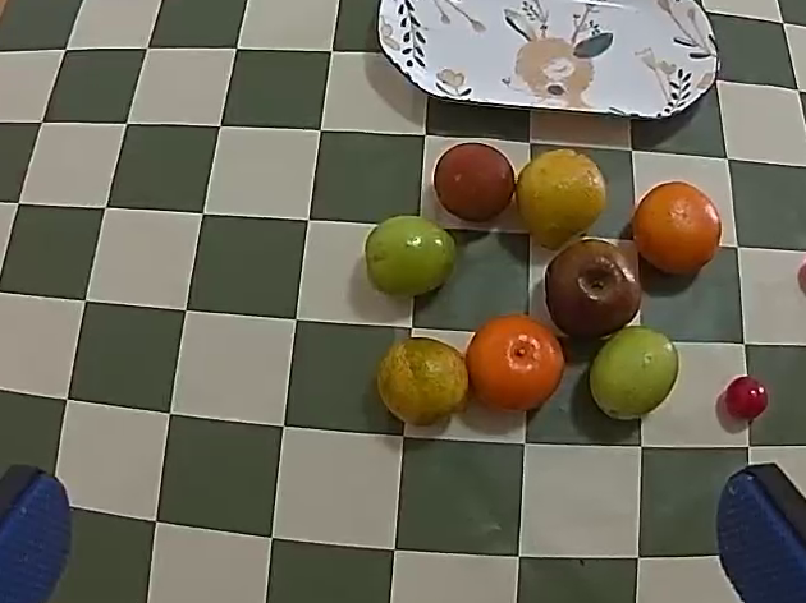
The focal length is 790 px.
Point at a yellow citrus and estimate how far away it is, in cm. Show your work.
Pixel: (562, 198)
Edges: (519, 216), (602, 172)
Size in the image = sqrt((602 - 519)^2 + (216 - 172)^2) = 94 px
Real size: about 6.5 cm
Depth = focal length * real size / size in the image = 790 * 6.5 / 94 = 54.6 cm
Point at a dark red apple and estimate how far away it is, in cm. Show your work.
Pixel: (591, 288)
Edges: (593, 238), (593, 340)
Size in the image = 340 - 238 = 102 px
Real size: about 6.8 cm
Depth = focal length * real size / size in the image = 790 * 6.8 / 102 = 52.7 cm
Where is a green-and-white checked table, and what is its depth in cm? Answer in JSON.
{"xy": [155, 294], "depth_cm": 55.9}
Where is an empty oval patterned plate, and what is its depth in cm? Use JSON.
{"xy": [546, 32], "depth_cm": 63.3}
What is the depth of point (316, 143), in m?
0.60
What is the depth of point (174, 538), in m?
0.49
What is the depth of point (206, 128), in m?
0.61
